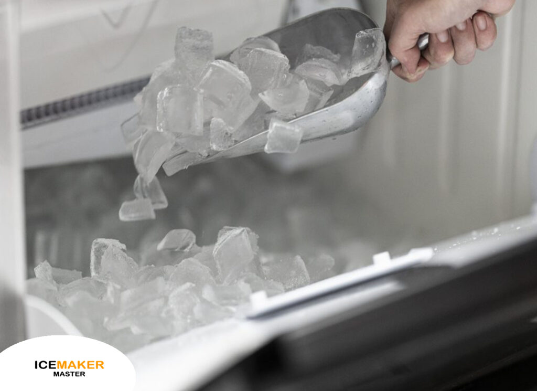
Looking at the picture, what's the actual width of the ice scoop handle, in metres? A rough figure will do. Leave out the unit.
0.03
Tell me if the stainless steel scoop seen at <339, 105> would slide into a 0.2 m opening without touching the sides. Return a boolean.
true
camera to the stainless steel scoop seen at <339, 105> distance pls
Answer in metres. A rough figure will do. Leave out the unit.
0.84
